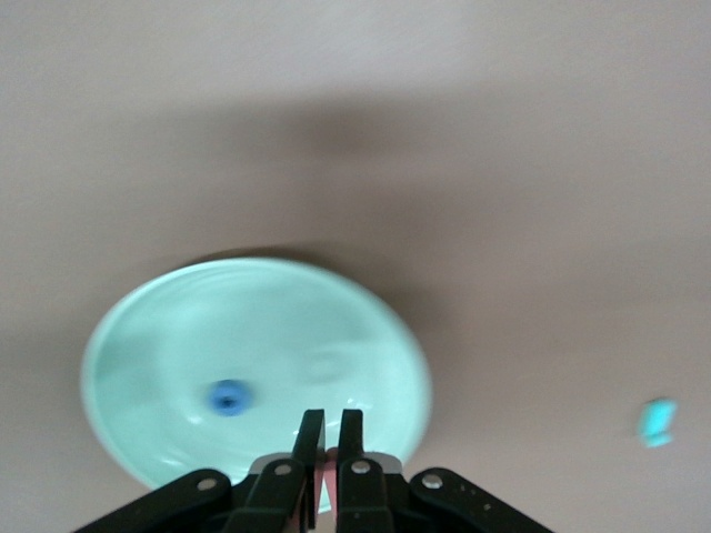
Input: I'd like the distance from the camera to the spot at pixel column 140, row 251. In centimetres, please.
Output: The spot at pixel column 140, row 251 sits about 23.6 centimetres away.
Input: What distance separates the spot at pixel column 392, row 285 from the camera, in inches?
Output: Roughly 10.0 inches.
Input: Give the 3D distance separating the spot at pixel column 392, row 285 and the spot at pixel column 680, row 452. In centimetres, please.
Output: 27.3 centimetres
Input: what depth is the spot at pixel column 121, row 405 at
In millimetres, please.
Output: Close to 256 millimetres.
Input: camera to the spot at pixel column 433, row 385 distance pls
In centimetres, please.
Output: About 28.7 centimetres from the camera.
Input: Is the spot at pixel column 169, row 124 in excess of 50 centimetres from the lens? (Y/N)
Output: N
